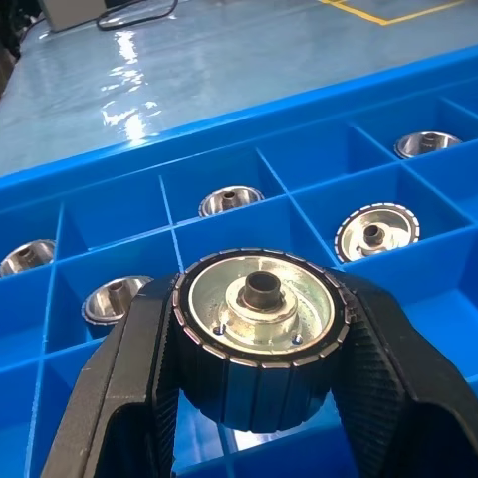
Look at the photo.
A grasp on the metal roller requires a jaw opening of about 3.0 cm.
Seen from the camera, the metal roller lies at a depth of 7.5 cm.
